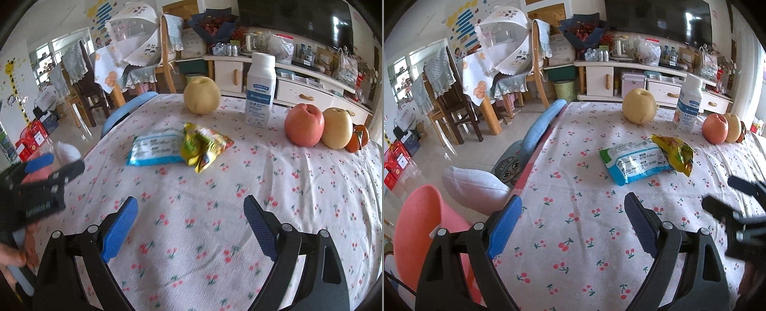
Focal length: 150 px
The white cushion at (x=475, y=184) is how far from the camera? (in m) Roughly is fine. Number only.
0.22
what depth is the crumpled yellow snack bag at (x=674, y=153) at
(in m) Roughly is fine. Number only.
0.18
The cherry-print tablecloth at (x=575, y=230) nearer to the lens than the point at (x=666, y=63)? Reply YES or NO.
YES.
